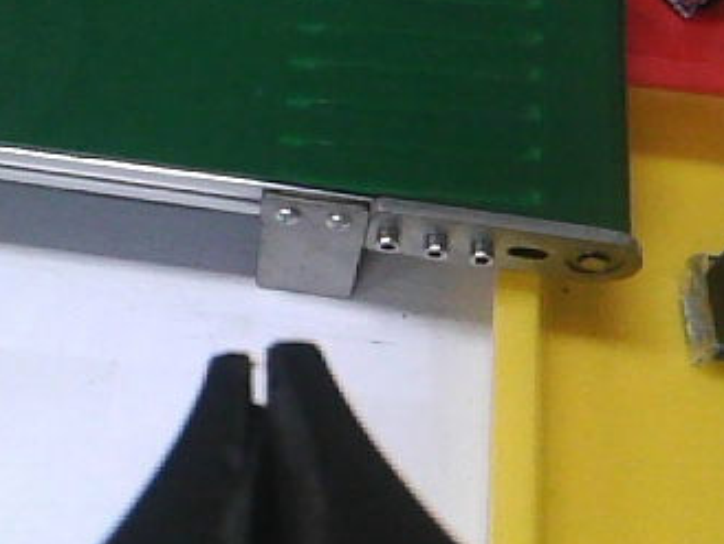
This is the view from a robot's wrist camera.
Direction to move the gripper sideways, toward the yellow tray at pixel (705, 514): right.
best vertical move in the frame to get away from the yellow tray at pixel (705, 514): up
